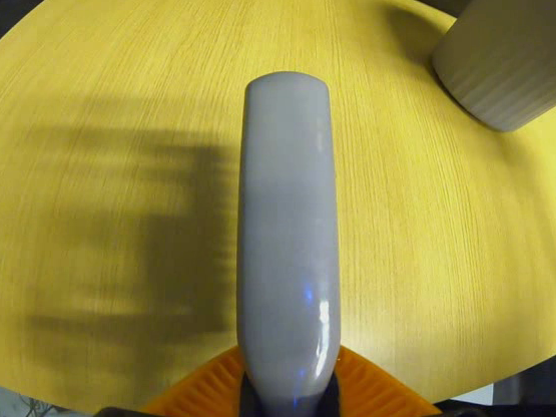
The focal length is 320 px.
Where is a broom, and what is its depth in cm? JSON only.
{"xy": [290, 235], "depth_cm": 10.8}
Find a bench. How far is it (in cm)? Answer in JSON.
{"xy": [433, 256], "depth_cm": 25.4}
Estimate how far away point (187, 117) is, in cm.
23.7
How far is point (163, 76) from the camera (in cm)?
24.6
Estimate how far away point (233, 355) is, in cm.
11.6
